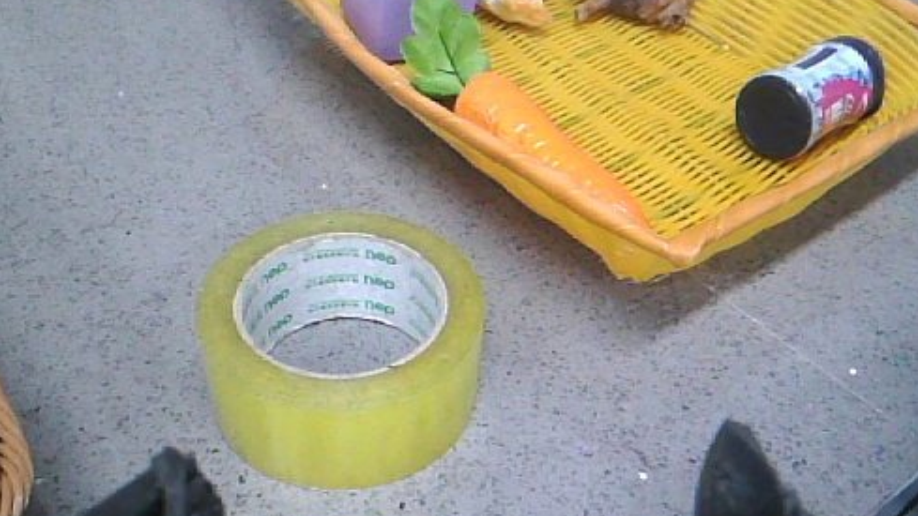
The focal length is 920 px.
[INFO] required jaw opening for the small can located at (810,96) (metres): 0.042
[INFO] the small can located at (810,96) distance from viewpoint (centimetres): 47.7
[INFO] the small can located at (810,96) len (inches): 3.4
